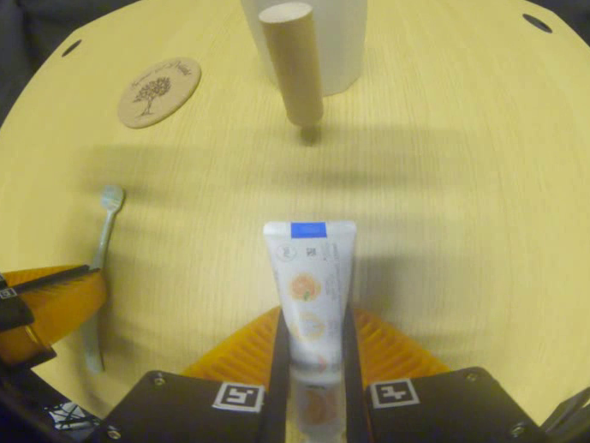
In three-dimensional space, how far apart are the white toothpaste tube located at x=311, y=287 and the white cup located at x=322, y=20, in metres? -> 0.154 metres.
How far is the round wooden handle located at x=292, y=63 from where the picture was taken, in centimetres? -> 10.0 centimetres.
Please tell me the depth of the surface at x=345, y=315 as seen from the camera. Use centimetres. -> 13.6 centimetres.
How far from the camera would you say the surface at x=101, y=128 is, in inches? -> 8.2 inches.
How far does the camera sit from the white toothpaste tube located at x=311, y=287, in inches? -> 4.9 inches.
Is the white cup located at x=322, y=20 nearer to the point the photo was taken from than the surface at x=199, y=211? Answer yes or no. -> Yes.
